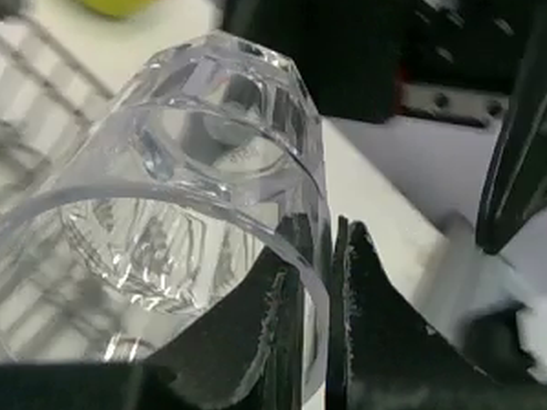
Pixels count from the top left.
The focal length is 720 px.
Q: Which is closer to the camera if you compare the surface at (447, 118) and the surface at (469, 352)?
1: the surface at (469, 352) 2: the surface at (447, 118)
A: 1: the surface at (469, 352)
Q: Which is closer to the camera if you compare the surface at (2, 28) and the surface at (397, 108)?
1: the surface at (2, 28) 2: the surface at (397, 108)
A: 2: the surface at (397, 108)
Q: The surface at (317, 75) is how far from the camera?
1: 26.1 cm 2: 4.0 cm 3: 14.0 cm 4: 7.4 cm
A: 1: 26.1 cm
